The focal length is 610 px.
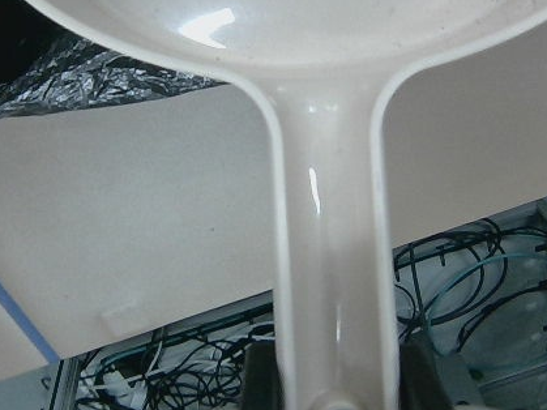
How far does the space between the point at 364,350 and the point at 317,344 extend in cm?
1.1

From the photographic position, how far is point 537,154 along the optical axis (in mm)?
432

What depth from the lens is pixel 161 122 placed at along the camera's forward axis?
38.6 centimetres

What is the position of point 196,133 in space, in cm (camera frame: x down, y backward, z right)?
(-4.6, -39.3, -5.0)

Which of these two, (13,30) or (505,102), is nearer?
(13,30)

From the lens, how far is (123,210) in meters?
0.42

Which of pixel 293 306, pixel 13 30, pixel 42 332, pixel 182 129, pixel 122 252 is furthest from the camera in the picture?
pixel 42 332

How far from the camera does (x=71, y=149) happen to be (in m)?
0.39

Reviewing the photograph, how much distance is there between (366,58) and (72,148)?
250 mm

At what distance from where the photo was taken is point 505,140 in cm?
42.2

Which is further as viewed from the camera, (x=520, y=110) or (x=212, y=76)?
(x=520, y=110)

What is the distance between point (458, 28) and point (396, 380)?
0.12 metres

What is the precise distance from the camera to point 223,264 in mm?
457

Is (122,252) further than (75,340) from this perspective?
No

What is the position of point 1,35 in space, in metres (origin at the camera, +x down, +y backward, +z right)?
(-0.071, -0.254, -0.114)

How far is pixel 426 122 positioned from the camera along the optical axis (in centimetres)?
40.7

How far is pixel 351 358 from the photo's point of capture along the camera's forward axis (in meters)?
0.15

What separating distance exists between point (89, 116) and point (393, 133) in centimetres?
19.9

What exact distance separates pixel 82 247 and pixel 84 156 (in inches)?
2.94

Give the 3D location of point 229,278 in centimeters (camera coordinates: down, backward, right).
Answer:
(5.5, -46.5, -3.3)

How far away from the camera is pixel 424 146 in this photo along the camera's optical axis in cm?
41.9

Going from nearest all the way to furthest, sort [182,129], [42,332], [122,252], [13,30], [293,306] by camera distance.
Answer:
[293,306] < [13,30] < [182,129] < [122,252] < [42,332]

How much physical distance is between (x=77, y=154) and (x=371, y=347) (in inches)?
11.72
